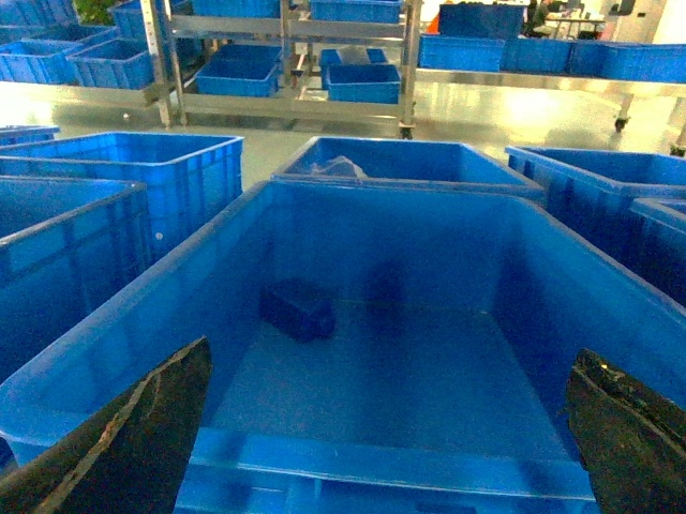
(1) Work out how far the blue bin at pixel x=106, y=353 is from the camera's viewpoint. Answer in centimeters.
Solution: approx. 20.3 cm
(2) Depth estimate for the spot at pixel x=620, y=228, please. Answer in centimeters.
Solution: approx. 55.4 cm
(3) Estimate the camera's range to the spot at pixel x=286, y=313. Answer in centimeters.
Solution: approx. 48.8 cm
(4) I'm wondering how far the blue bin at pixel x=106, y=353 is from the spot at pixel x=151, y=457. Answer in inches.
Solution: approx. 5.7 in
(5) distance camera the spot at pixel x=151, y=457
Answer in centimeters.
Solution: approx. 8.0 cm
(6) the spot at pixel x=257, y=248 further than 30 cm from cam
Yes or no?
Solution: yes
